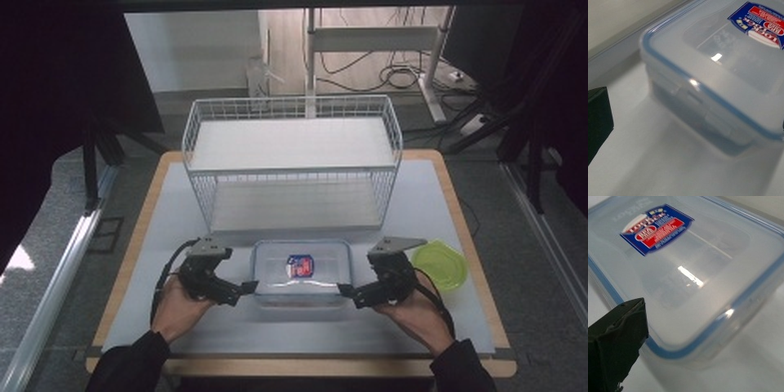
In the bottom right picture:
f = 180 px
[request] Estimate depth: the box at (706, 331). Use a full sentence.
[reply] The distance from the camera to the box at (706, 331) comes out to 0.100 m.
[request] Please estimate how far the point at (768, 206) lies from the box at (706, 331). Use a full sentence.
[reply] The point at (768, 206) and the box at (706, 331) are 0.201 m apart.
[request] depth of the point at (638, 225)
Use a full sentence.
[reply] The range from the camera to the point at (638, 225) is 0.162 m.
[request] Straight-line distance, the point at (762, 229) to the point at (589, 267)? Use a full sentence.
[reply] Going straight from the point at (762, 229) to the point at (589, 267) covers 0.139 m.
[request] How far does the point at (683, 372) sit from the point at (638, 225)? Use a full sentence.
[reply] In the real scene, the point at (638, 225) and the point at (683, 372) are separated by 0.134 m, point to point.
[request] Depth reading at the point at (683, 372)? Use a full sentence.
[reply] Looking through the camera, the point at (683, 372) is about 0.156 m away.
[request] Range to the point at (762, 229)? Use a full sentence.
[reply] In camera coordinates, the point at (762, 229) has a depth of 0.126 m.
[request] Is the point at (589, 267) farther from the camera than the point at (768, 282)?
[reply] yep
